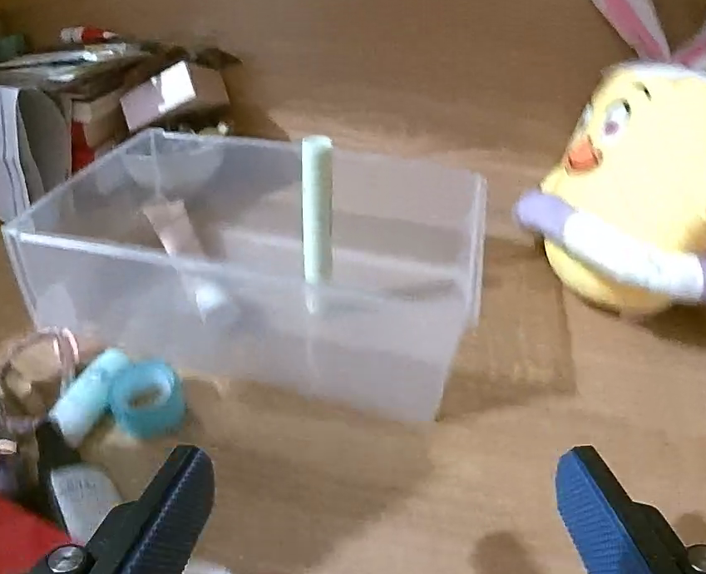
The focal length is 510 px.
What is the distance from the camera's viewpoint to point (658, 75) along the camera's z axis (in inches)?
10.52

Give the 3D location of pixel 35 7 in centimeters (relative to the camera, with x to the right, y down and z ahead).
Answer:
(-35.7, -31.7, 43.2)

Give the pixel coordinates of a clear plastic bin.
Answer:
(259, 302)

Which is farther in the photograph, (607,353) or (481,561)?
(607,353)

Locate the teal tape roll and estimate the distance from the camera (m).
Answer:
[148,398], 0.249 m

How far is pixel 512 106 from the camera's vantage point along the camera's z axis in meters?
0.401

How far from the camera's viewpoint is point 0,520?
0.141m

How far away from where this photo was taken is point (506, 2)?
0.354 metres

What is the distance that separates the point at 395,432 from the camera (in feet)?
0.803

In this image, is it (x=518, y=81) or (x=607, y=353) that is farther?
(x=518, y=81)

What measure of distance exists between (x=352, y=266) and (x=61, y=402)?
21.3 cm

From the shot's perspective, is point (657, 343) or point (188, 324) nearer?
point (188, 324)

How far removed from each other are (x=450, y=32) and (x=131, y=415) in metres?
0.361

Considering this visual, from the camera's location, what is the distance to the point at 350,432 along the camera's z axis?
24.4cm

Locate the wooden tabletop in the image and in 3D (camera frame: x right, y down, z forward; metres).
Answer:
[475, 477], at (0.057, 0.088, 0.223)

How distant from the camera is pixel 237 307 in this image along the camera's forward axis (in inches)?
9.21

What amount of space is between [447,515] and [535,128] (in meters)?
0.329

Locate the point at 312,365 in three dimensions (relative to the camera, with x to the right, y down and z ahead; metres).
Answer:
(-0.020, 0.038, 0.246)

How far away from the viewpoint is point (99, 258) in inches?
9.27

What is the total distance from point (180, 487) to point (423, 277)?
0.926 feet

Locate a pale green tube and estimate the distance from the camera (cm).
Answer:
[318, 210], 27.1 cm
